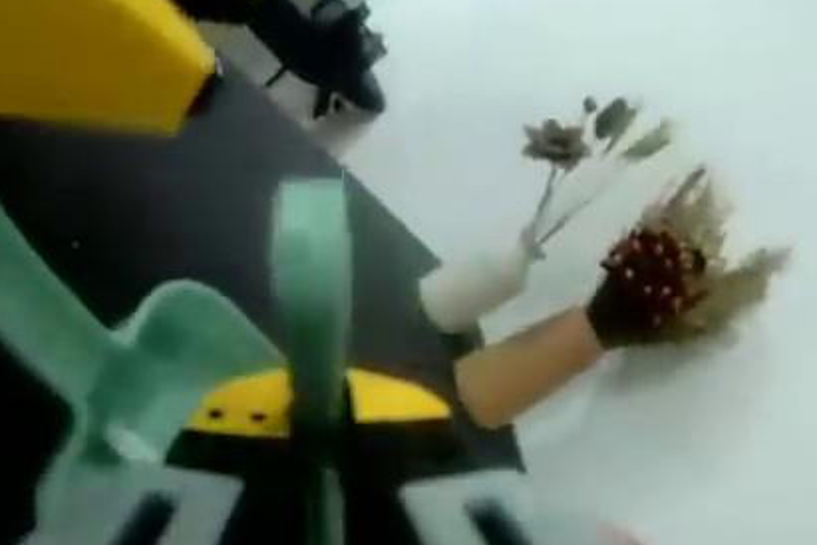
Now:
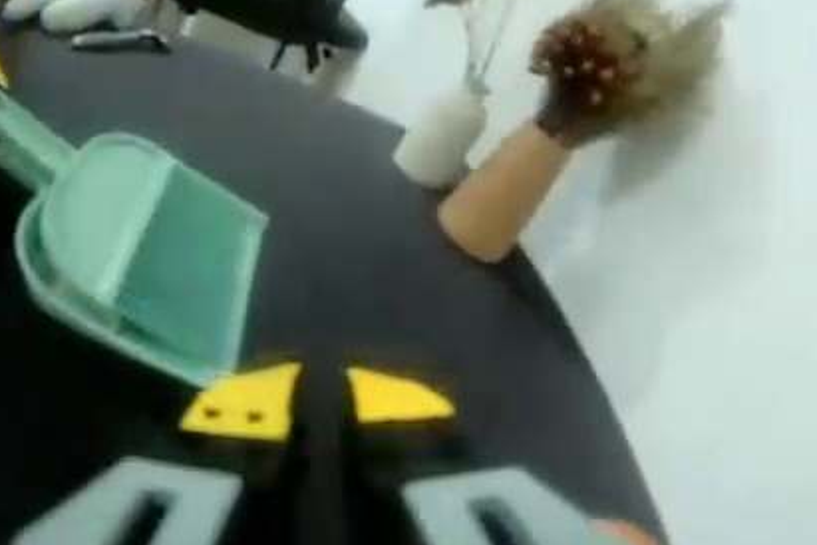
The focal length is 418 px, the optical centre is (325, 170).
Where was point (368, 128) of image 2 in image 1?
[395, 238]
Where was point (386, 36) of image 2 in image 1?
[403, 110]
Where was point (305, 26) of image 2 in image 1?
[329, 71]
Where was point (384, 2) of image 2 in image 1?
[414, 74]
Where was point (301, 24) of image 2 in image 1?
[326, 68]
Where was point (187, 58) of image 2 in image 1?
[236, 101]
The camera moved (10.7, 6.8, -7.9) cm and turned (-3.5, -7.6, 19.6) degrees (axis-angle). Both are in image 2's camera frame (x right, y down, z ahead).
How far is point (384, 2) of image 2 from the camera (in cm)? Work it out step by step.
Match in image 1: (414, 74)
Lens distortion: too large to triangulate
Depth ≈ 120.8 cm
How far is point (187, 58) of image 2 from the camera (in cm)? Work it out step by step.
Match in image 1: (236, 101)
Lens distortion: too large to triangulate
Depth ≈ 45.5 cm
